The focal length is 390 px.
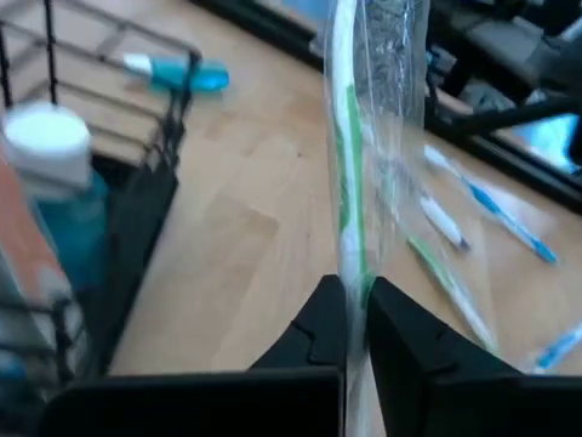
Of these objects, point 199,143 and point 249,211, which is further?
point 199,143

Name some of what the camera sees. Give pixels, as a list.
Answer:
- wrapper (363,158)

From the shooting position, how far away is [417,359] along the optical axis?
6.1 cm

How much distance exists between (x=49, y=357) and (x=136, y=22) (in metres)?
0.37

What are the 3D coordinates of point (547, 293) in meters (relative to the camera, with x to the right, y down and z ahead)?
(0.239, 0.070, 0.346)

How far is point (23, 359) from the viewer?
13.4 centimetres

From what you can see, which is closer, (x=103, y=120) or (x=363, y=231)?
(x=363, y=231)

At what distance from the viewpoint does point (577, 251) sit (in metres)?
0.42

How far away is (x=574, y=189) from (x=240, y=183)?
0.48 meters

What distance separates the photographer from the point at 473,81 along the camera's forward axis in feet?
2.48

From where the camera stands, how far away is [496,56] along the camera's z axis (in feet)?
2.33

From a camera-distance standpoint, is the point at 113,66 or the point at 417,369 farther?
the point at 113,66

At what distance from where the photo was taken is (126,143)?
283mm

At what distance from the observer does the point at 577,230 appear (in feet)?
1.53

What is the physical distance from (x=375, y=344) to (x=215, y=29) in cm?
46.1

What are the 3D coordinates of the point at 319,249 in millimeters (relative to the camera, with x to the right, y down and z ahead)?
(21, 22, 279)

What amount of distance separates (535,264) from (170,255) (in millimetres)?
346

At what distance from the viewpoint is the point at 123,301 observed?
192 mm
